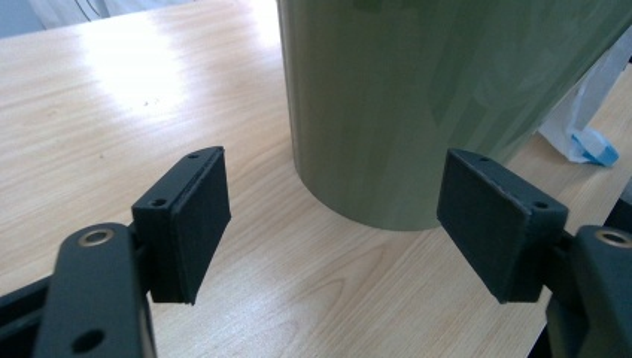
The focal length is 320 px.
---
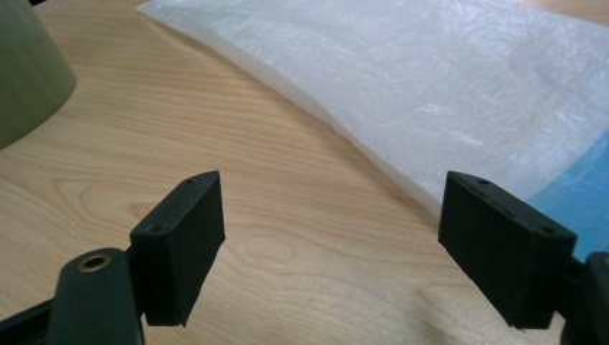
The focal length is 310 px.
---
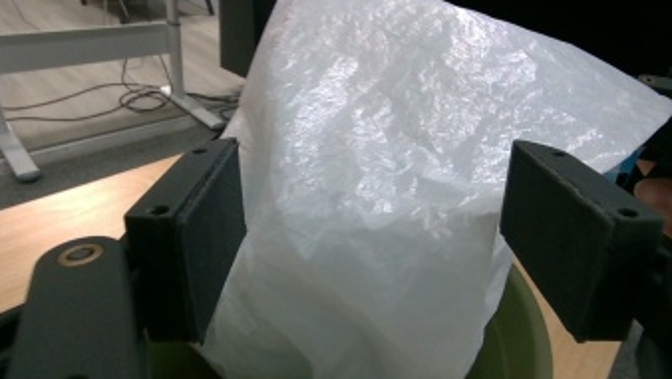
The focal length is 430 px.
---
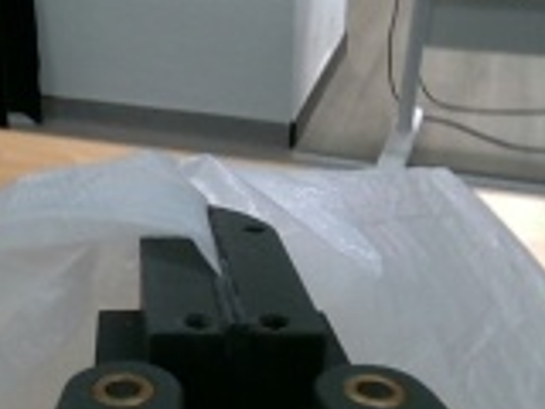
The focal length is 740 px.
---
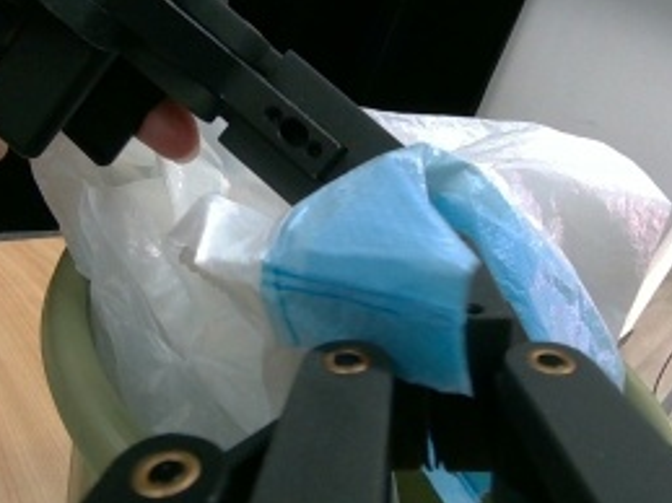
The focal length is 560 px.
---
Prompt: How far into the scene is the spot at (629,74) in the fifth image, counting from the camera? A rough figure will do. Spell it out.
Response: One hundred sixty-five centimetres

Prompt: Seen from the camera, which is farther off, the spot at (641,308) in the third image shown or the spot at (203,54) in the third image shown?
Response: The spot at (203,54) in the third image shown

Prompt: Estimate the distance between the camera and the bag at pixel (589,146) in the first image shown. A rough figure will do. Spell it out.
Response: Twenty-nine centimetres

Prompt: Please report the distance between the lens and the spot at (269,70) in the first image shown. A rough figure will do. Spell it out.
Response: Thirty-eight centimetres

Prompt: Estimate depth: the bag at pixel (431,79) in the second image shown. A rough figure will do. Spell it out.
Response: Twenty-one centimetres

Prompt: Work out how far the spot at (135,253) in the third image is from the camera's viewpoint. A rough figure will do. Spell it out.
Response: Seven centimetres

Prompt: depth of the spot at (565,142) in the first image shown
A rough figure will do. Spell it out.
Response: Twenty-nine centimetres

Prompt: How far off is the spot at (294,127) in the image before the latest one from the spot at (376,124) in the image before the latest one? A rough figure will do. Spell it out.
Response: Twenty-five centimetres

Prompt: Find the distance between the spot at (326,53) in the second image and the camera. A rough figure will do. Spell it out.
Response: Twenty-four centimetres

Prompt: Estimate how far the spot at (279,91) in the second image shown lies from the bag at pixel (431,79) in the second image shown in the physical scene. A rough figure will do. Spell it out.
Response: Eleven centimetres

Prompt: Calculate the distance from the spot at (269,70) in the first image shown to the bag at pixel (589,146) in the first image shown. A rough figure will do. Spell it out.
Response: Thirty-three centimetres

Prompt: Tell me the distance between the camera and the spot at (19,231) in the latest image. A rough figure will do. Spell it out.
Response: One hundred thirty-seven centimetres

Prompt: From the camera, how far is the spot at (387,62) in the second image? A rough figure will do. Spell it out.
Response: Twenty-three centimetres

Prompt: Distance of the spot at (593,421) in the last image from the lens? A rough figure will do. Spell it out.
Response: Six centimetres

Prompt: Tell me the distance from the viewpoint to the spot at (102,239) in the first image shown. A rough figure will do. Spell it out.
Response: Seven centimetres

